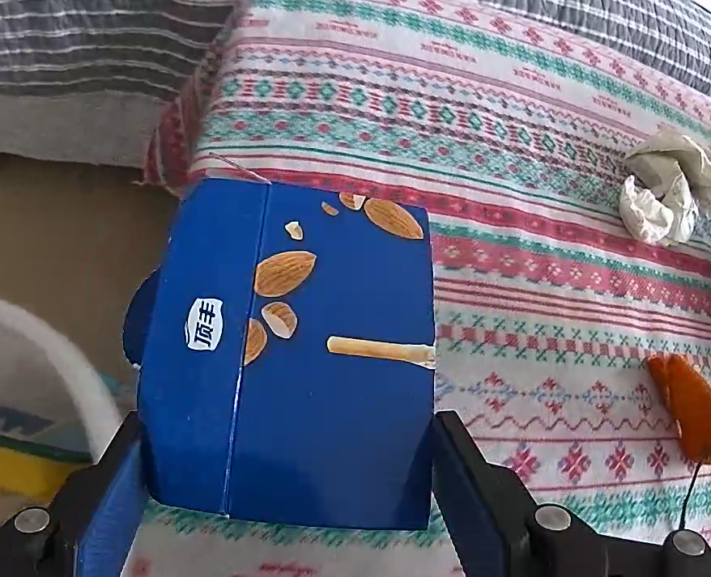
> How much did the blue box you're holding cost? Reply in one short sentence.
I can't tell what the blue box cost from this photo.
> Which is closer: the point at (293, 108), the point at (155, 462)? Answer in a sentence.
The nearer to the camera, of the point at (293, 108) and the point at (155, 462), is the point at (155, 462).
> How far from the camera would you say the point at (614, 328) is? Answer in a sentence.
From the lens, the point at (614, 328) is about 236 millimetres away.
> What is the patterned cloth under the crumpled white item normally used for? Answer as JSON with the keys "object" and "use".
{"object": "patterned cloth", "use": "covering a surface"}
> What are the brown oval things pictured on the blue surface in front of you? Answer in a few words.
Printed pictures of almonds.
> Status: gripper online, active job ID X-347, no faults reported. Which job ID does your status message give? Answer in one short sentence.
The active job ID is X-347.
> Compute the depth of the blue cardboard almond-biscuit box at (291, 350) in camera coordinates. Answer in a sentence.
The camera is separated from the blue cardboard almond-biscuit box at (291, 350) by 116 millimetres.
